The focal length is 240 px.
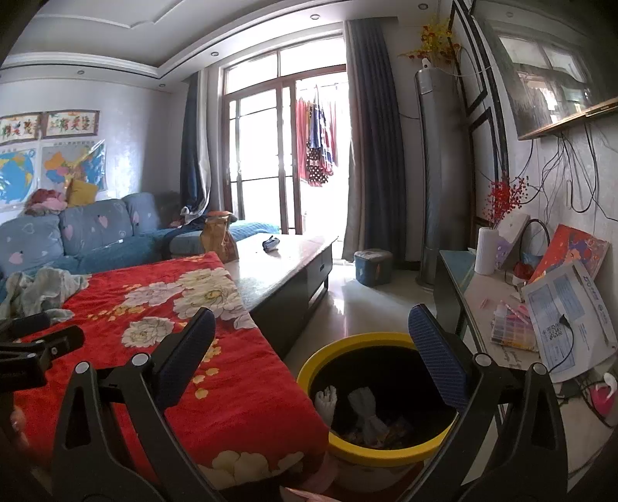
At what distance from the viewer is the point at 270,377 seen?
24.7 centimetres

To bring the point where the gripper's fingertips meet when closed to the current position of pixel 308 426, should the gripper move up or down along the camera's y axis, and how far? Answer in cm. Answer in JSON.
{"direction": "down", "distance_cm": 13.9}

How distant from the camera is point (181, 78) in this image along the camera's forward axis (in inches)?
98.88

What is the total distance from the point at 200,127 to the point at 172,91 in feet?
4.321

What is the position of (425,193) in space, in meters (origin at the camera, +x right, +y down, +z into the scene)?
(0.942, -0.427, 1.736)

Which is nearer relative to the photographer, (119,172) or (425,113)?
(425,113)

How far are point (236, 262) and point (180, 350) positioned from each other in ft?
4.053

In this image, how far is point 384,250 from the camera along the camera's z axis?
2.046m

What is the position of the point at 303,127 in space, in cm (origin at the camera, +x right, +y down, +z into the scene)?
(-7.1, -149.4, 275.0)

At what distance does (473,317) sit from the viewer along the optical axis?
552 millimetres

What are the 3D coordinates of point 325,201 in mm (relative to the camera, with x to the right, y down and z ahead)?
(216, -572, 3043)

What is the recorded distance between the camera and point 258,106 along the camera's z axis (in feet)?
8.537

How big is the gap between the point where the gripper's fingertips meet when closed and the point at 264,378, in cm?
17.5

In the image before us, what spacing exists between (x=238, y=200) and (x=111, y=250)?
1.730m

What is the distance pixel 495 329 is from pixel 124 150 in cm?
391.9

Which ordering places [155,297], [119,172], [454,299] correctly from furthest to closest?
[119,172], [454,299], [155,297]

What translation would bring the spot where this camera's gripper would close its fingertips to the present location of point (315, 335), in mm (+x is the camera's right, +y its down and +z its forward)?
(37, 472, 1162)

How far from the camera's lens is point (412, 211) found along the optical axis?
1.995 metres

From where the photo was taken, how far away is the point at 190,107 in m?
2.554

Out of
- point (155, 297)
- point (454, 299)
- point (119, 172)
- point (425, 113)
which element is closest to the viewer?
point (155, 297)

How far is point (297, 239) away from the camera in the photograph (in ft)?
5.875

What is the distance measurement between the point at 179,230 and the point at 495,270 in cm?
263.2

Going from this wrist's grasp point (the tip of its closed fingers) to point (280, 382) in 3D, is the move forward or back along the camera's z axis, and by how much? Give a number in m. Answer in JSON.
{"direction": "forward", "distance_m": 0.110}

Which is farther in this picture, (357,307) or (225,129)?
(225,129)

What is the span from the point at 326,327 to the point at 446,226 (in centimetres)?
118.4

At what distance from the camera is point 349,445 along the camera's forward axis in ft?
0.647
